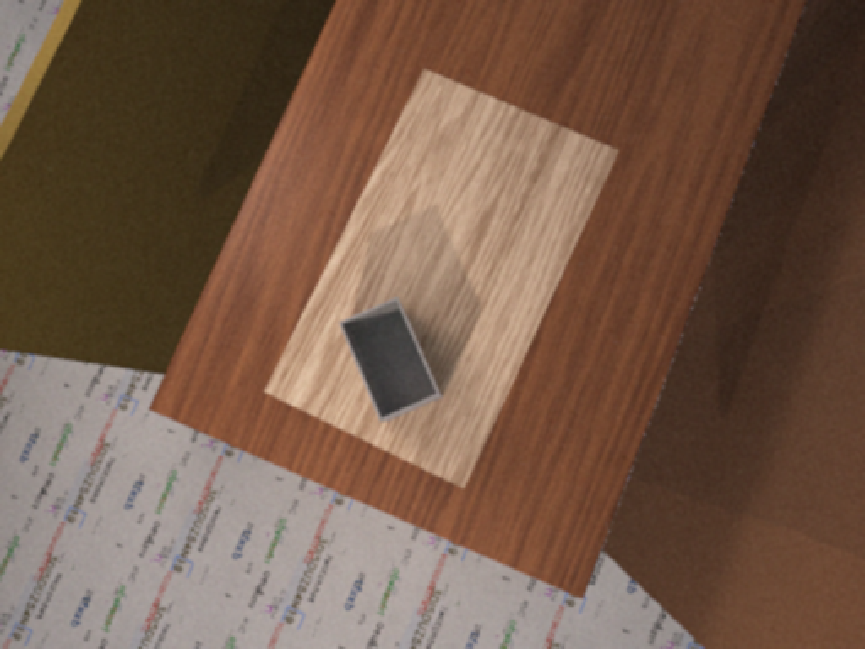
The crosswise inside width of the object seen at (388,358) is 7 cm.
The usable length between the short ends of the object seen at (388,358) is 12 cm.
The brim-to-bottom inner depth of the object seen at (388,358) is 7 cm.
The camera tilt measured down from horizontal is 82°.
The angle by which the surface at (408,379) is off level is 0°.
